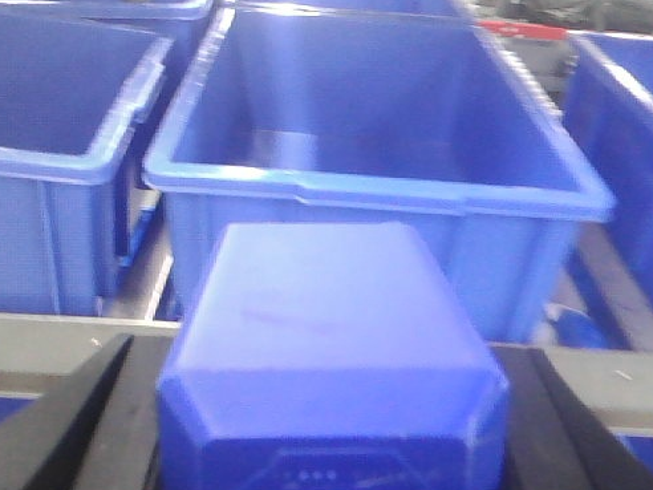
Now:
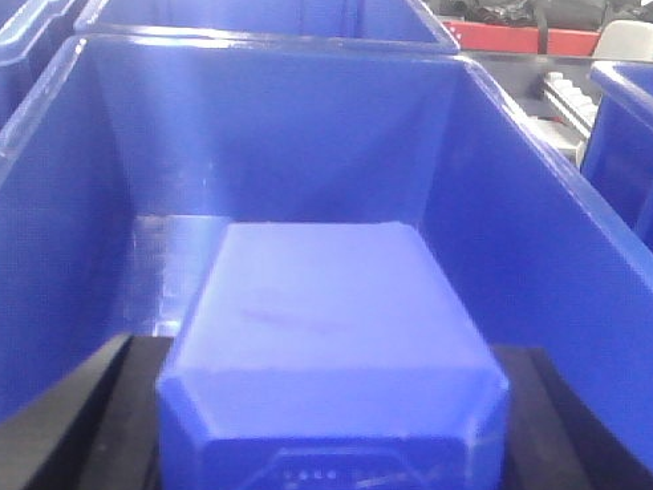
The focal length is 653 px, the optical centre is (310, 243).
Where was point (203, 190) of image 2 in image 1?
[298, 114]
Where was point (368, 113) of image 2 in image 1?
[412, 65]
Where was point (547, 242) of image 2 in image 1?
[510, 131]
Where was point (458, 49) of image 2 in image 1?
[478, 22]
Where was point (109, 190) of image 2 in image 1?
[236, 111]
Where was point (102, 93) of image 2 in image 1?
[237, 45]
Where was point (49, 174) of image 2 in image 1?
[215, 82]
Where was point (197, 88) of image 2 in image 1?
[298, 44]
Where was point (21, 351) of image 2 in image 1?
hidden
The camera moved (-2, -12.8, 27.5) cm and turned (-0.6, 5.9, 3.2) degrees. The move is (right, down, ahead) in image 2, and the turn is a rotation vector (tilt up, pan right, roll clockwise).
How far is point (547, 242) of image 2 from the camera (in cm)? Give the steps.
Same point in image 1: (510, 131)
Lens distortion: small
Corrected for the turn = (510, 131) rotated by (0.6, -5.9, -3.2) degrees = (432, 118)
Shift in y = 118 - 242 = -124 px
Pixels from centre = 118 - 243 = -125 px
Depth = (focal length * move down - pixels from centre * move ahead) / shift = (653 * (-12.8) - (-125) * 27.5) / (-124) = (-8358.4 - (-3437.5)) / (-124) = -4920.9 / (-124) = 39.7 cm
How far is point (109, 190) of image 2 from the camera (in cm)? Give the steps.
Same point in image 1: (236, 111)
Lens distortion: small
Corrected for the turn = (236, 111) rotated by (0.6, -5.9, -3.2) degrees = (159, 108)
Shift in y = 108 - 190 = -82 px
Pixels from centre = 108 - 243 = -135 px
Depth = (focal length * move down - pixels from centre * move ahead) / shift = (653 * (-12.8) - (-135) * 27.5) / (-82) = (-8358.4 - (-3712.5)) / (-82) = -4645.9 / (-82) = 56.7 cm
